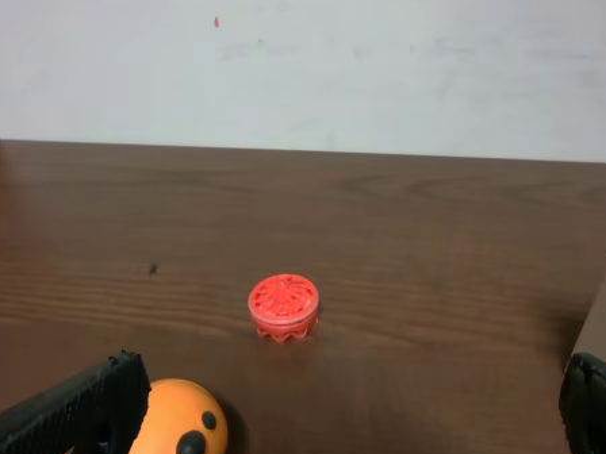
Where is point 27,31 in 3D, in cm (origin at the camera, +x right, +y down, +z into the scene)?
(-34.9, -25.0, 59.1)

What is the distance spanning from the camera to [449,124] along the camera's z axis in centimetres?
56.7

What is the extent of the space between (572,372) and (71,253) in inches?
17.34

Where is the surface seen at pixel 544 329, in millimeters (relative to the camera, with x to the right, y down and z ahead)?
(185, 79, 320)

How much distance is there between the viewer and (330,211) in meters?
0.480

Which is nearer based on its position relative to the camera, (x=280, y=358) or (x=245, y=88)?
(x=280, y=358)

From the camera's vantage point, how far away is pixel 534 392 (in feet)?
0.902

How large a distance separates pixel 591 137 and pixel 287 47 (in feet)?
1.369

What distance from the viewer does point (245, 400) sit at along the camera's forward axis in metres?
0.285

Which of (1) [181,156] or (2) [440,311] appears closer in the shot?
(2) [440,311]

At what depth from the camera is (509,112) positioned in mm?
546

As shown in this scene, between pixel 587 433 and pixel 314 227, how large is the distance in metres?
0.378

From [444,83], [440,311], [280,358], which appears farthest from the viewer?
[444,83]

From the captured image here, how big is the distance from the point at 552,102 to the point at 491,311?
34.2 cm

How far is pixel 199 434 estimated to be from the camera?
20.4cm

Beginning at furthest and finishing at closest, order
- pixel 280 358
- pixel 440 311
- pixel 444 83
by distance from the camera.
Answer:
pixel 444 83
pixel 440 311
pixel 280 358

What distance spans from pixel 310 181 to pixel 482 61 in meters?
0.259

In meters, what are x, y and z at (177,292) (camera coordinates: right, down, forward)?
(-0.103, 0.054, 0.377)

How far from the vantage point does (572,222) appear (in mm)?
443

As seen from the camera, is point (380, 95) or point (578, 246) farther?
point (380, 95)

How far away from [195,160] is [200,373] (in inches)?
14.27

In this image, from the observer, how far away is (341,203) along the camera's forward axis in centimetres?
49.3

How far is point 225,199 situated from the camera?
0.509 m
